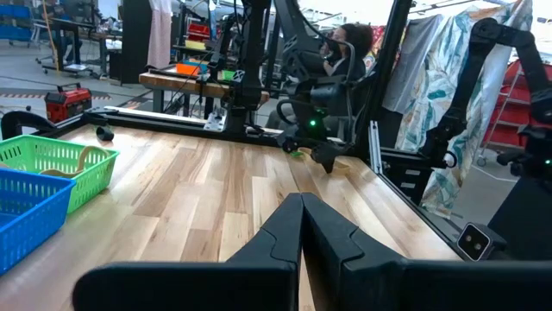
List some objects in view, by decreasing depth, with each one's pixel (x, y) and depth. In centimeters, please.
pink cloth: [159, 44], 517.6 cm
wooden workbench: [98, 36], 473.8 cm
patterned curtain: [432, 93], 288.6 cm
red toolbox: [63, 104], 274.1 cm
wooden workbench: [158, 83], 169.2 cm
wooden workbench: [168, 197], 44.4 cm
green plastic basket: [31, 154], 43.2 cm
blue plastic basket: [60, 186], 32.7 cm

